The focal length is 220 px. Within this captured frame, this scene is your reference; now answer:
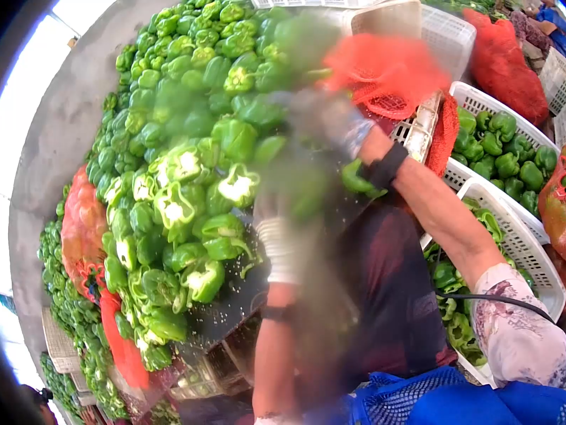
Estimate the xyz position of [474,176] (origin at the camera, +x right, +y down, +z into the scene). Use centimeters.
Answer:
(45.5, -9.3, 36.8)

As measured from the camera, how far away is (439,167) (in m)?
0.400

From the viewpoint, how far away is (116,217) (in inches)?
19.42

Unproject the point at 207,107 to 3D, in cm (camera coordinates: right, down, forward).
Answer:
(-24.5, -32.6, 59.9)

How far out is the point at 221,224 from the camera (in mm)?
402

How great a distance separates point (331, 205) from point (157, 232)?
404 mm

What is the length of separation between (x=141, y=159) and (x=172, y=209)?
0.440 meters

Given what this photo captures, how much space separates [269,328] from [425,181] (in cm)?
30.4

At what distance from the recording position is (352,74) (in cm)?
39.5

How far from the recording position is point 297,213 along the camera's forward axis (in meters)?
0.385

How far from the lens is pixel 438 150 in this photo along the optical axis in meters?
0.396

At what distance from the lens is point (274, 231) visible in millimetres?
357

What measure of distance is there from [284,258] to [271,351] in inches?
6.08

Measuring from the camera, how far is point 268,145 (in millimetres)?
468

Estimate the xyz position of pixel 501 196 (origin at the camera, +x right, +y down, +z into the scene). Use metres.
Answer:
(0.518, -0.047, 0.321)

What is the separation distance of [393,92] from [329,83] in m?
0.168

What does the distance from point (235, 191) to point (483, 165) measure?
0.674 metres

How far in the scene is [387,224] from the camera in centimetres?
31.4
